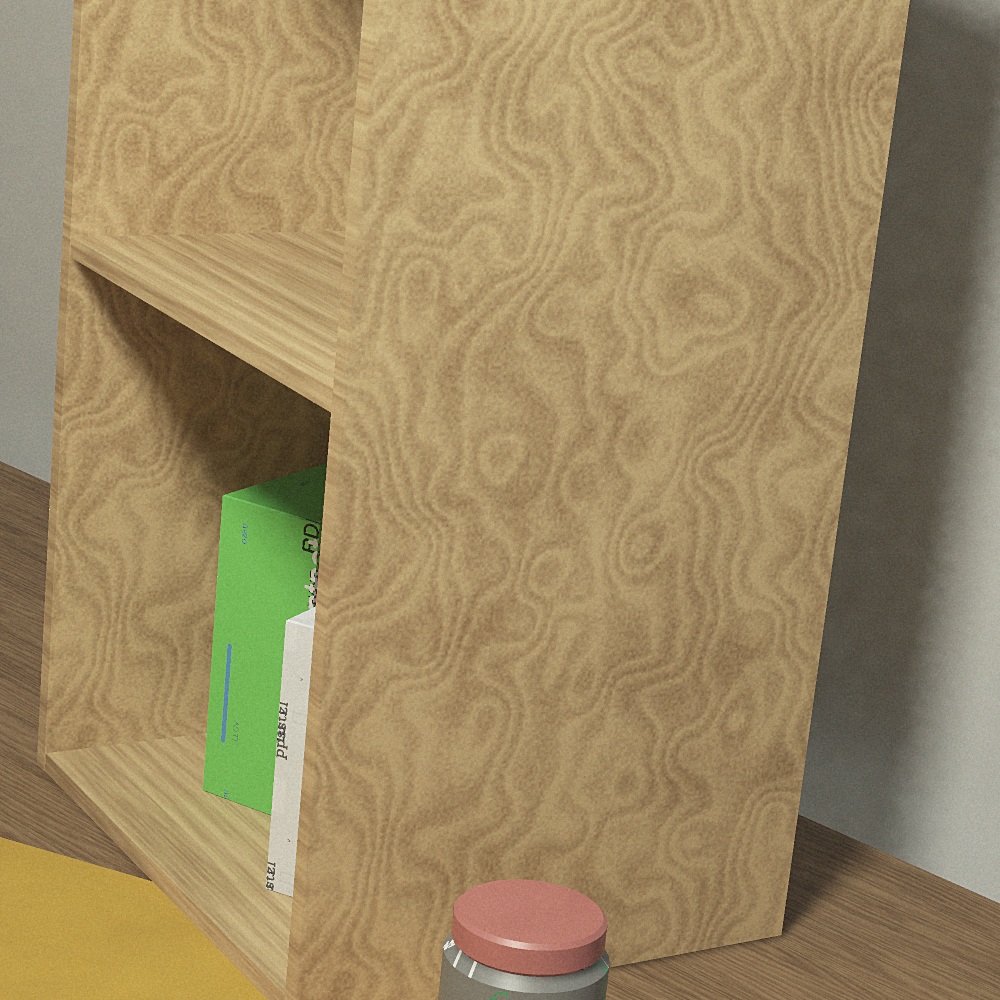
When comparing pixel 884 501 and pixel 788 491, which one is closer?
pixel 788 491

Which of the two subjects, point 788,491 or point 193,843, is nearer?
point 788,491

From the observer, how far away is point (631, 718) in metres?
1.31

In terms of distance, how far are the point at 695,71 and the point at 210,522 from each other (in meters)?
0.45

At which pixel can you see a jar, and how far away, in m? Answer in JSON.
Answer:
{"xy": [525, 944], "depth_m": 1.116}

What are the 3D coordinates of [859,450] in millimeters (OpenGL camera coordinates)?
(212, 29, -1598)

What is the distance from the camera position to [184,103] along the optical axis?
1438mm

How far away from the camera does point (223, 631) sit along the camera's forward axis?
145.3cm

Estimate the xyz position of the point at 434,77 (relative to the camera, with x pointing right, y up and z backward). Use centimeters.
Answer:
(-2.8, 17.9, -114.8)

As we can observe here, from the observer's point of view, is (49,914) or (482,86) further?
(49,914)

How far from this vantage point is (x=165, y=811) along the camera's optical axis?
4.769 feet

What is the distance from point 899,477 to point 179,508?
0.42m

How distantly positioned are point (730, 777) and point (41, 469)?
0.97 metres

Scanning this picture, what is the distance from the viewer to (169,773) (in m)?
1.50

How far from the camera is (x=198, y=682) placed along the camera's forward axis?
1.55m

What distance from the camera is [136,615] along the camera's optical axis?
151.7 centimetres

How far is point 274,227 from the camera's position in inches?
58.57

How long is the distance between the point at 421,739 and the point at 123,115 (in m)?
0.39
